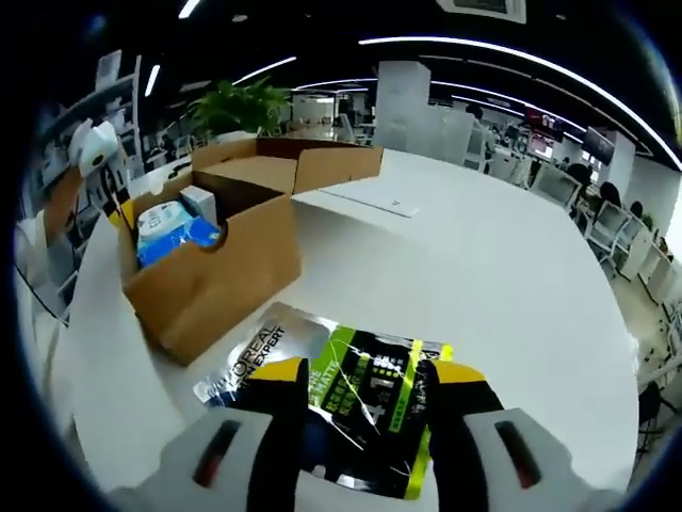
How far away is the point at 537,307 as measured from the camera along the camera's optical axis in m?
0.198

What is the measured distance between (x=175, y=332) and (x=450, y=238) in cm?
33.8

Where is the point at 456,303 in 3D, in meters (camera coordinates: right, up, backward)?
(0.098, -0.044, -0.207)

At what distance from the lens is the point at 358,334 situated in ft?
0.573

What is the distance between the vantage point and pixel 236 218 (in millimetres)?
141

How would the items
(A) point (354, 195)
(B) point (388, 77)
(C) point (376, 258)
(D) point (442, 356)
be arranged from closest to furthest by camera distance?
(D) point (442, 356) < (C) point (376, 258) < (A) point (354, 195) < (B) point (388, 77)

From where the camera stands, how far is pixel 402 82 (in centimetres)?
355.0

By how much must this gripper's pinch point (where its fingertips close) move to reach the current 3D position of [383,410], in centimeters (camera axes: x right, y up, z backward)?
(0.5, -4.5, 0.3)

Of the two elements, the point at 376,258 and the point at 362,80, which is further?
the point at 362,80

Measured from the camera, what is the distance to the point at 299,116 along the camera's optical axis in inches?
168.92

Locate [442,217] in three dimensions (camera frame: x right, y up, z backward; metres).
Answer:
(0.144, 0.073, -0.363)

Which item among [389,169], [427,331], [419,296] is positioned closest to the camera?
[427,331]

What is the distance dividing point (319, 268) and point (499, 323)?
0.650 ft

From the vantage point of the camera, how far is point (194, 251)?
11.9 centimetres

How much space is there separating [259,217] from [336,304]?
0.336ft

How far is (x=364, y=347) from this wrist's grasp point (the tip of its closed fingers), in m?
0.041

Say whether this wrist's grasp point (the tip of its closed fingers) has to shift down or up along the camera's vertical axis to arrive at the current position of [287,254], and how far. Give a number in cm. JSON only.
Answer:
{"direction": "up", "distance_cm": 6.0}

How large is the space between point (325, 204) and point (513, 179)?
2.465m

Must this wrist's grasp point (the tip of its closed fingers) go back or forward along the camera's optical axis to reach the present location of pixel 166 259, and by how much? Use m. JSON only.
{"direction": "back", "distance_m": 0.026}

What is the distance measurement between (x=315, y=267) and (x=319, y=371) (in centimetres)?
12.2

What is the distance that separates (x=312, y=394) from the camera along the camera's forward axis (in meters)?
0.131

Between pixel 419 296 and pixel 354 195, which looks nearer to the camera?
pixel 419 296

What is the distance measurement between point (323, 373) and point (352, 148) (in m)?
0.206

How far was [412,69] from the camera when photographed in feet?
10.909

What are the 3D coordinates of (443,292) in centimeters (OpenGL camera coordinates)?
(8.8, -3.4, -21.9)

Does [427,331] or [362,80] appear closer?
[427,331]

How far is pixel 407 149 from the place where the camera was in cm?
92.2
